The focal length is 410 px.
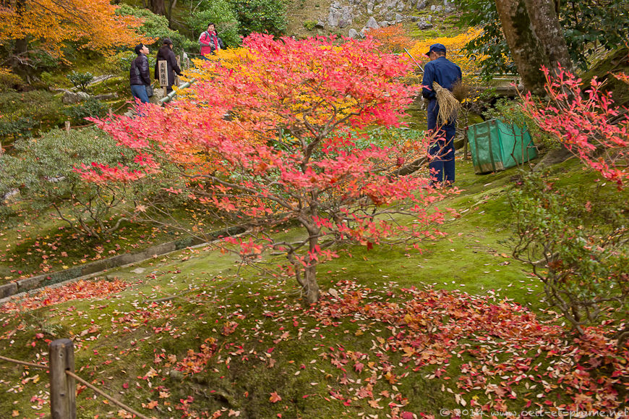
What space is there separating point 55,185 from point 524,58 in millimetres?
9165

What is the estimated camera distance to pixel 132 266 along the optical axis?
319 inches

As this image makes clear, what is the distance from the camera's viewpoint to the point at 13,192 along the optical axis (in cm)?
1009

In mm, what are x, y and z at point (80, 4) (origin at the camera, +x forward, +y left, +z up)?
(14359, 8177, 7153)

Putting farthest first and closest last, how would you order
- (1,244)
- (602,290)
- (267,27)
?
(267,27) > (1,244) > (602,290)

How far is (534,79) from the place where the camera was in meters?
7.63

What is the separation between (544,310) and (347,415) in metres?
2.57

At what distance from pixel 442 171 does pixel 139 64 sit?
8.64m

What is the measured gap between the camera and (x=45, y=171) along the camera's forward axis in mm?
7703

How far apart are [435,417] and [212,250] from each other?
19.8 feet

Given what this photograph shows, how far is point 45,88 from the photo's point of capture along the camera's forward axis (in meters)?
17.1

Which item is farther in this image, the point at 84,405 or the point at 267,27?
the point at 267,27

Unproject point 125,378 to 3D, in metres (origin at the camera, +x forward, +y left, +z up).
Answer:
(4.41, 2.03, -1.81)

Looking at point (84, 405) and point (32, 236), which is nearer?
point (84, 405)

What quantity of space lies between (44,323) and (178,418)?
96.7 inches

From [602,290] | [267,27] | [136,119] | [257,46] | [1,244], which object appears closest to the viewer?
[602,290]

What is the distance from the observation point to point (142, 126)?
625 centimetres

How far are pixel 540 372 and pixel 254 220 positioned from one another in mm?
3205

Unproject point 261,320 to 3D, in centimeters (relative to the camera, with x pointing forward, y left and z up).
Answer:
(510, 66, -137)

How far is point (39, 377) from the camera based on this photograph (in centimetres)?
462

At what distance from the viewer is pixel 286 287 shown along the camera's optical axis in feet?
19.3

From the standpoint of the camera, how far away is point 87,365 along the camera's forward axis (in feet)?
15.0

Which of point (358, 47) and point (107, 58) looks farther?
point (107, 58)
